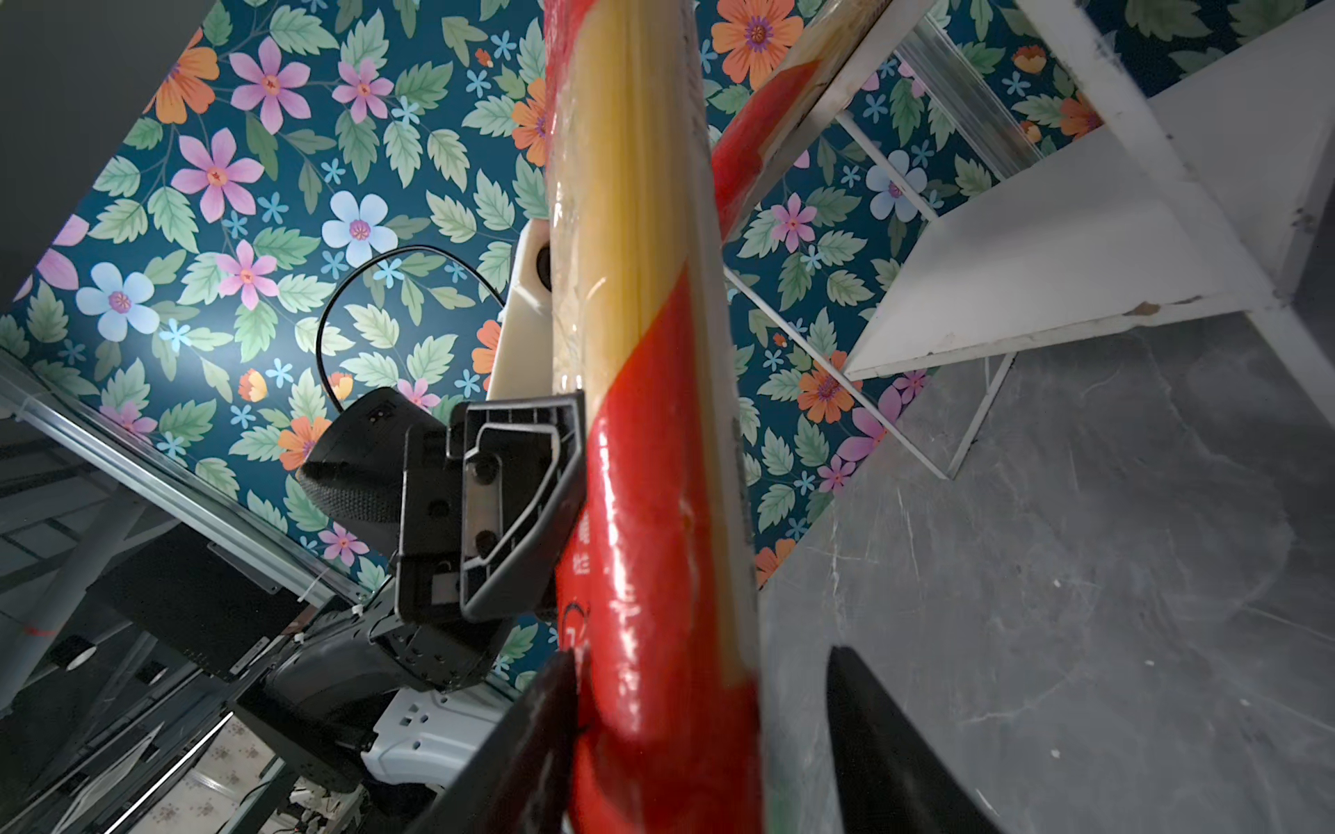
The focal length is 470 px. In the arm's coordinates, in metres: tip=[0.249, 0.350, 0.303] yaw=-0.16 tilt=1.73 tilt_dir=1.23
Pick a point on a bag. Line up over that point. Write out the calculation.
Bag: at (651, 433)
Where the gripper would land: below the picture
Offset right in the picture ≈ 0.029 m
Offset up in the picture ≈ 0.000 m
Picture right, in the arm's axes = (cos(yaw), sin(yaw)) = (cos(-0.16), sin(-0.16)) = (0.987, -0.159)
Picture up, in the arm's axes = (-sin(yaw), cos(yaw)) = (0.159, 0.987)
Move = offset right × picture right + offset up × picture up = 0.029 × (0.987, -0.159) + 0.000 × (0.159, 0.987) = (0.029, -0.005) m
Goal = tip + move = (0.249, 0.350) + (0.029, -0.005) = (0.278, 0.345) m
Length of the move = √(0.029² + (-0.005)²) = 0.029 m
Lined up before the move (within 0.02 m)? 0.029 ≥ 0.02, so no
